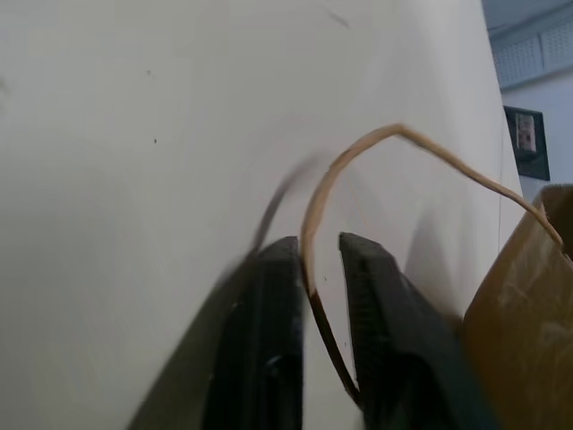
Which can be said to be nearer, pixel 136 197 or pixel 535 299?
pixel 136 197

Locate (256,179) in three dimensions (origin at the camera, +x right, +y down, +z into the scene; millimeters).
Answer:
(-8, -10, 99)

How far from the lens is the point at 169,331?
77 millimetres

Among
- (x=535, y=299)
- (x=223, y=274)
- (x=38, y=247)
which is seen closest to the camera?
(x=38, y=247)

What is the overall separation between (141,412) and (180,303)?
0.023 meters

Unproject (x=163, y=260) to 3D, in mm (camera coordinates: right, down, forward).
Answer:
(-26, 10, 77)

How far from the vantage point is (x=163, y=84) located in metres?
0.078

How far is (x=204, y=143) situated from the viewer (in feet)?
0.281

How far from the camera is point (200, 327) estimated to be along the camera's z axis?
0.082m

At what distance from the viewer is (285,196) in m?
0.108

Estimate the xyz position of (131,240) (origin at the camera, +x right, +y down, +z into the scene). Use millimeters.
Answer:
(-31, 5, 71)

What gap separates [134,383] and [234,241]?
0.039 m

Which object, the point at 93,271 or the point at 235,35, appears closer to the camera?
the point at 93,271

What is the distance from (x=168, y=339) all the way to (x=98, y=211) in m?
0.031

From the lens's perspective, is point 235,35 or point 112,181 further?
point 235,35

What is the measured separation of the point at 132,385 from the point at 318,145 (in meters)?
0.088

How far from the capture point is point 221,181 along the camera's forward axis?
0.090 m

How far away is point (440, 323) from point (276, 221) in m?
0.052

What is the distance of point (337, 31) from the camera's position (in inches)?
5.59

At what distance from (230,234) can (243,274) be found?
0.037 ft

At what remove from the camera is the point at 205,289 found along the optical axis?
0.276 ft

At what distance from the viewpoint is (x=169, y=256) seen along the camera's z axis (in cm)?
7.8

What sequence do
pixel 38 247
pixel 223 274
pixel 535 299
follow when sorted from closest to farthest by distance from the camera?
pixel 38 247 → pixel 223 274 → pixel 535 299
